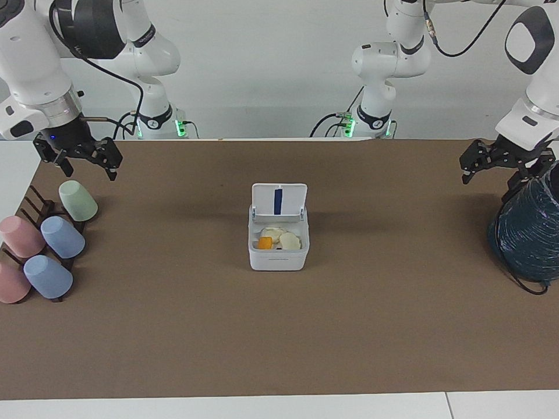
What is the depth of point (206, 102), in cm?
186.8
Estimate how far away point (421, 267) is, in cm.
96.6
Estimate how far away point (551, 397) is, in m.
0.797
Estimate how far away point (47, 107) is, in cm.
54.9
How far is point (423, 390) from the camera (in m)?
0.791
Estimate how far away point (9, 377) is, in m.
0.791
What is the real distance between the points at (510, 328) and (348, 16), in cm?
133.0
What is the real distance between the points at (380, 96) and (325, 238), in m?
0.557
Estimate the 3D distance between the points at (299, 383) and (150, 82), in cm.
102.4
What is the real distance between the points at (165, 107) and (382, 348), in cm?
102.9
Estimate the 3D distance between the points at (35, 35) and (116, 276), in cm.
61.6
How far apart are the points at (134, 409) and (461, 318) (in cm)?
79.3
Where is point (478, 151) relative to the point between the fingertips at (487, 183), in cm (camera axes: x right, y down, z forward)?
-6.6, -5.3, -8.2
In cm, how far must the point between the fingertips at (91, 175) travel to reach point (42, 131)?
15.3
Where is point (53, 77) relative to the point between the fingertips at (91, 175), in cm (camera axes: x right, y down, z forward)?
4.7, -12.5, -20.9
